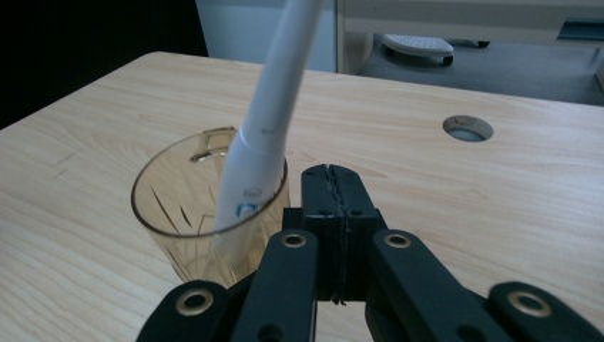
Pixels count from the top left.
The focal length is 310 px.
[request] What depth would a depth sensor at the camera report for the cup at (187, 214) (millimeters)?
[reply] 191
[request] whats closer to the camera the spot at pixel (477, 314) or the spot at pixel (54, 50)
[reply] spot at pixel (477, 314)
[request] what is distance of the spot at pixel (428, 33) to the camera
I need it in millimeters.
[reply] 1195
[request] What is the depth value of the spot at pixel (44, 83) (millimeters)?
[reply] 967
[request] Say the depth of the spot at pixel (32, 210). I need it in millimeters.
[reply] 291
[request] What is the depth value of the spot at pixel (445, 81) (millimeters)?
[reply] 1496
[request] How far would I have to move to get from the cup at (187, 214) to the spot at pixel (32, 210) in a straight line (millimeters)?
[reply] 211
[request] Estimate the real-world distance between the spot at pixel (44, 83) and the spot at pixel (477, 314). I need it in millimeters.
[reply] 1276
